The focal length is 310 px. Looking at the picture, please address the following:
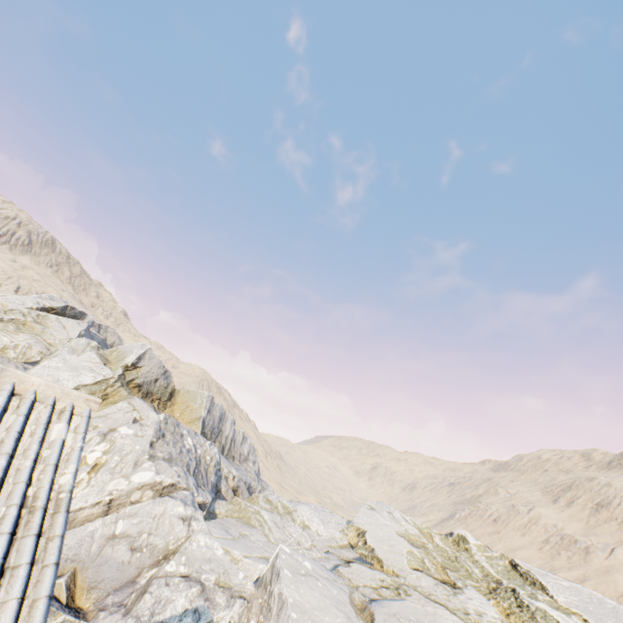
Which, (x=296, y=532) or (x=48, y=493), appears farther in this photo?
(x=296, y=532)

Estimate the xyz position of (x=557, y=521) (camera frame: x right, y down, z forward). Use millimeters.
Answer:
(46209, 39438, 58562)

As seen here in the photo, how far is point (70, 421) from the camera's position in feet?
10.5

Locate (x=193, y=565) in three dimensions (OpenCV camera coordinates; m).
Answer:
(-3.57, 7.66, 9.41)

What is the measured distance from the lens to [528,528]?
57.1 metres

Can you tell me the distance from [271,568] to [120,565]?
461 cm

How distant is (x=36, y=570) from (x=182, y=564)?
9213mm

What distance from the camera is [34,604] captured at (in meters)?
2.20

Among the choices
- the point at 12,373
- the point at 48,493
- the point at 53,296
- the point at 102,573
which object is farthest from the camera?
the point at 53,296

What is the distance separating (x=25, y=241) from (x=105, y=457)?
308ft

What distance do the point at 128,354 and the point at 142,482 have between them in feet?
45.7

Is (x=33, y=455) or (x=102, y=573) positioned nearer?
(x=33, y=455)

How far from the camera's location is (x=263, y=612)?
28.2 feet

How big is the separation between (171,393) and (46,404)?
25.2m

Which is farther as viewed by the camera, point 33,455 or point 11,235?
point 11,235

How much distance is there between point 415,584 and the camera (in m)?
12.0

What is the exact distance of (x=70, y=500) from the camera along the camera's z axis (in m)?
2.78

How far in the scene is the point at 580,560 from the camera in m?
45.2

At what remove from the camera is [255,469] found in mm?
33656

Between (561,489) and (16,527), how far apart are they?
10165 centimetres

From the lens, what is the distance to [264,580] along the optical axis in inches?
372

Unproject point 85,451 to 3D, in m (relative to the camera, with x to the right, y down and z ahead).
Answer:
(-9.64, 5.95, 13.27)

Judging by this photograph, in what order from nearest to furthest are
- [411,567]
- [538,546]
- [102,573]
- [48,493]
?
[48,493], [102,573], [411,567], [538,546]
